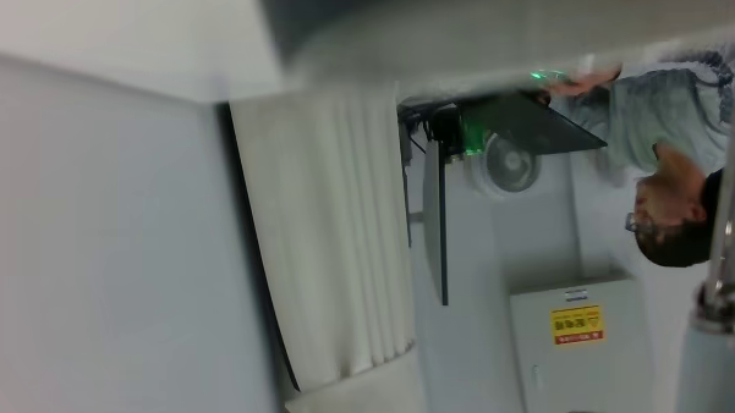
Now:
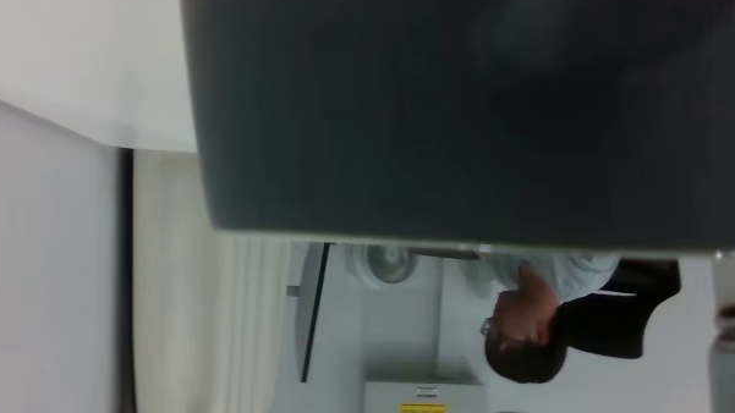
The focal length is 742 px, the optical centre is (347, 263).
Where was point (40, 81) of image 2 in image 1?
[116, 45]
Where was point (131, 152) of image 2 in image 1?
[227, 106]
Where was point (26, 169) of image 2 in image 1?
[129, 141]
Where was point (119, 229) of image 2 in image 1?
[232, 185]
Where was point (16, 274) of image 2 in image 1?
[143, 244]
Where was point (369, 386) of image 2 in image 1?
[515, 299]
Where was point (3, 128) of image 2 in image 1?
[97, 104]
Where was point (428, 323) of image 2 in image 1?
[565, 224]
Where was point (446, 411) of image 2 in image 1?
[601, 310]
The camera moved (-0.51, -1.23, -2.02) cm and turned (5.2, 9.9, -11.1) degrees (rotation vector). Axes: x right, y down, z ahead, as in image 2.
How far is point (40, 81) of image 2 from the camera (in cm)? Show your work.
Match in image 1: (116, 45)
Lens distortion: small
Without the rotation = (116, 45) rotated by (-5.2, -9.9, 11.1) degrees = (18, 50)
Shift in y = 50 − 81 = -31 px
Pixels from centre = 50 − 263 = -213 px
Depth = (focal length × move down − pixels from centre × move ahead) / shift = (742 × (-1.23) − (-213) × (-2.02)) / (-31) = (-912.66 − 430.26) / (-31) = -1342.92 / (-31) = 43.3 cm
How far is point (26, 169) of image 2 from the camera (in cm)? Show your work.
Match in image 1: (129, 141)
Lens distortion: small
Without the rotation = (129, 141) rotated by (-5.2, -9.9, 11.1) degrees = (9, 149)
Shift in y = 149 − 169 = -20 px
Pixels from centre = 149 − 263 = -114 px
Depth = (focal length × move down − pixels from centre × move ahead) / shift = (742 × (-1.23) − (-114) × (-2.02)) / (-20) = (-912.66 − 230.28) / (-20) = -1142.94 / (-20) = 57.1 cm
